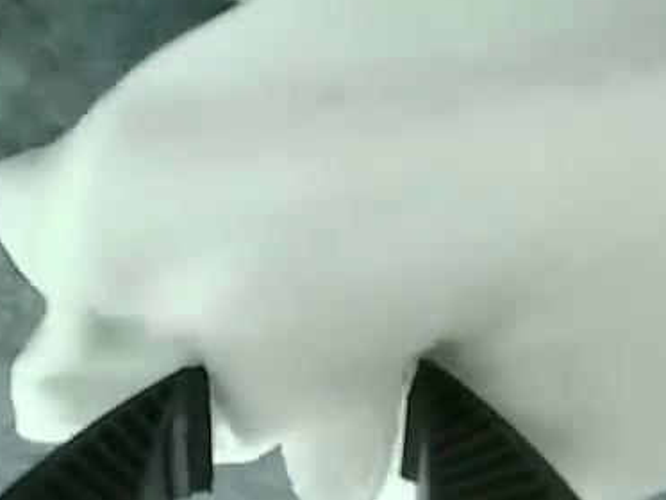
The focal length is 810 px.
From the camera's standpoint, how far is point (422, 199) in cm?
12.6

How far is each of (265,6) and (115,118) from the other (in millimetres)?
25

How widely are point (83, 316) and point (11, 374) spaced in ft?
0.069

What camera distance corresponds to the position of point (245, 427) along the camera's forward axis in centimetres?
13.6

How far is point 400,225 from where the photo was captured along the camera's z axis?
0.420ft

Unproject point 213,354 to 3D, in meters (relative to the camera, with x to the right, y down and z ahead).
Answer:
(-0.019, 0.017, 0.129)

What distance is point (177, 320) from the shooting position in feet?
0.407

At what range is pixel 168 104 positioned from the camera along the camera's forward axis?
0.107m

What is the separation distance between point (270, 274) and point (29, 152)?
4.1 centimetres

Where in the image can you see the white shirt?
(436, 186)

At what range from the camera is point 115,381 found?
0.410 feet

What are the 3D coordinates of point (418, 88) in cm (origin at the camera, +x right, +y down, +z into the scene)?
(1.2, -2.3, 11.5)

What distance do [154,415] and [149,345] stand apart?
1.3cm

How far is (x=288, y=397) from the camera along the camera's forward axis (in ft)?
0.447

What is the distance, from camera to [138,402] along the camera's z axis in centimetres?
11.6
